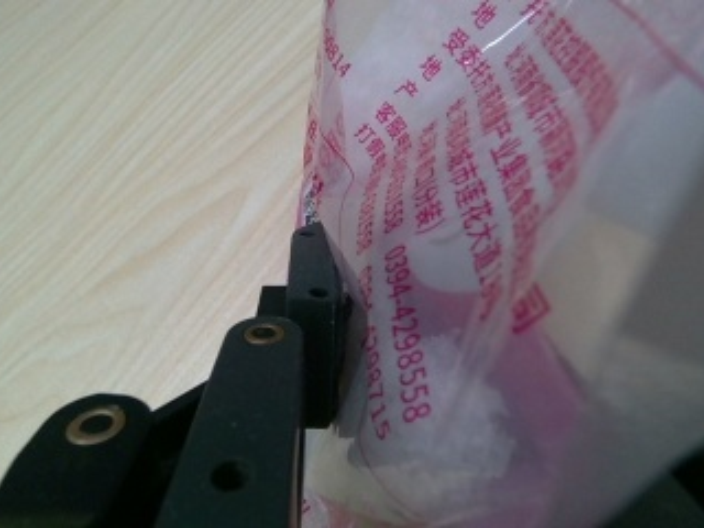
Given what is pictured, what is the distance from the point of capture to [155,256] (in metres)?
0.173

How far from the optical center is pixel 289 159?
0.585ft

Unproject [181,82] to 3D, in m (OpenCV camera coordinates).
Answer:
(-0.080, -0.085, 0.219)

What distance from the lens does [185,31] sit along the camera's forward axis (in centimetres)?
23.8

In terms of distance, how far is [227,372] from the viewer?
0.213 feet

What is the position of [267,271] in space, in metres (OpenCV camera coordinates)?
(-0.028, 0.003, 0.158)

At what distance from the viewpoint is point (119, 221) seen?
18.7 centimetres

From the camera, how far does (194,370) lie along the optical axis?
14.7cm

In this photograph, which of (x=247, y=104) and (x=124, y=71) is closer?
(x=247, y=104)

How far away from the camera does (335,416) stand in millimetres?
83

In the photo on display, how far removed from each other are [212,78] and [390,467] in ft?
0.643

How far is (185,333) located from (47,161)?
0.130 metres

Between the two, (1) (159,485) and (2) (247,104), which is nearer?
(1) (159,485)

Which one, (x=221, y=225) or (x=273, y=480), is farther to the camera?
(x=221, y=225)

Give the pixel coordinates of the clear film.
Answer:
[476, 221]

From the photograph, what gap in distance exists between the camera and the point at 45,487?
0.047 metres

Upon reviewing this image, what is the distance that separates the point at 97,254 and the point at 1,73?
0.583ft

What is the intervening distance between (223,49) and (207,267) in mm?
118
